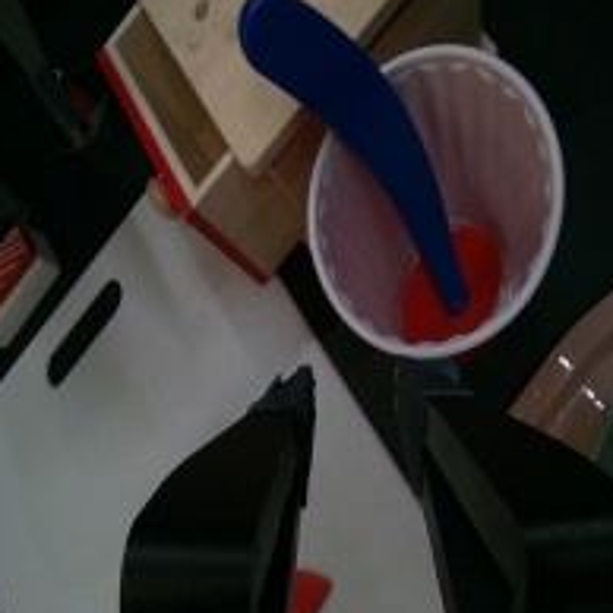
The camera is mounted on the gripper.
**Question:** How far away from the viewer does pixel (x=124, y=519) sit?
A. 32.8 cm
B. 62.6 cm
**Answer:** A

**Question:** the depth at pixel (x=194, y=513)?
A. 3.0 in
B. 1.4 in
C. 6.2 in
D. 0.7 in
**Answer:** A

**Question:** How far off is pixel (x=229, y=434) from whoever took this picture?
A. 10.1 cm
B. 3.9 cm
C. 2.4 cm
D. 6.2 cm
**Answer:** A

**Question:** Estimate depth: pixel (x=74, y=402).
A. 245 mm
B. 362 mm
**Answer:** B

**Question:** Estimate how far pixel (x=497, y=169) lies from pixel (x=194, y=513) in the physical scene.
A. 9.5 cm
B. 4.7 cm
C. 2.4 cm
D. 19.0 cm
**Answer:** D

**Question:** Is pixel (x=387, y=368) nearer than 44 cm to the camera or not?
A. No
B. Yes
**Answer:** B

